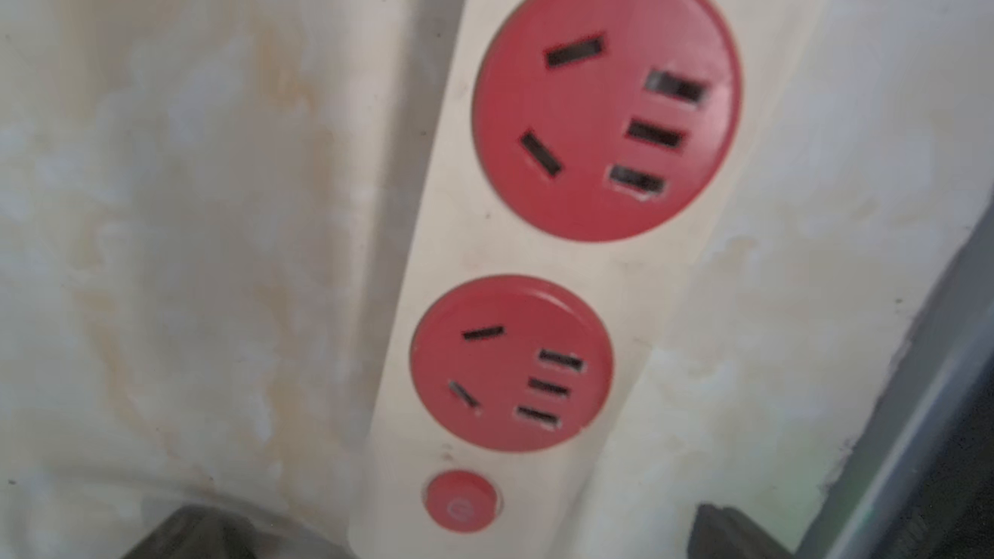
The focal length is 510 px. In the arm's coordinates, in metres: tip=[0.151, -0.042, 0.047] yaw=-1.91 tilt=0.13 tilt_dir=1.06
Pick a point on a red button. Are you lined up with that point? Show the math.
Red button: at (461, 501)
Going straight down, the gripper lands at: (443, 473)
Error right in the picture: about 0.004 m
Error up in the picture: about -0.006 m
Picture right, in the arm's axes = (cos(yaw), sin(yaw)) = (cos(-1.91), sin(-1.91)) = (-0.333, -0.943)
Picture up, in the arm's axes = (-sin(yaw), cos(yaw)) = (0.943, -0.333)
Move = error right * picture right + error up * picture up = 0.004 * (-0.333, -0.943) + (-0.006) * (0.943, -0.333) = (-0.007, -0.002) m
Goal = tip + move = (0.151, -0.042) + (-0.007, -0.002) = (0.144, -0.044) m
Length of the move = sqrt((-0.007)^2 + (-0.002)^2) = 0.007 m
Lined up (within 0.02 m)? 0.007 < 0.02, so yes
